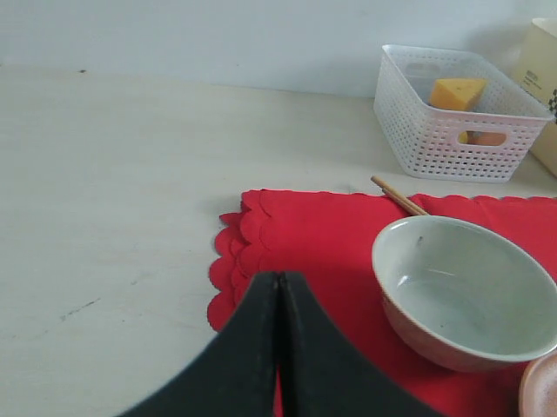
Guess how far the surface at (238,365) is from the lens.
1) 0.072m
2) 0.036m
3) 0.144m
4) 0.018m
1) 0.072m

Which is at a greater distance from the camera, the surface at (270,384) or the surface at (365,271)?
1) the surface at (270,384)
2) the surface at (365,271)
2) the surface at (365,271)

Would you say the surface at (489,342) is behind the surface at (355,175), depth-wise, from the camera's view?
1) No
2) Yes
1) No

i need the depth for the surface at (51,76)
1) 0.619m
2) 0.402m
1) 0.619m

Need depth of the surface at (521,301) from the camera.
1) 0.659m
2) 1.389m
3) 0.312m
3) 0.312m

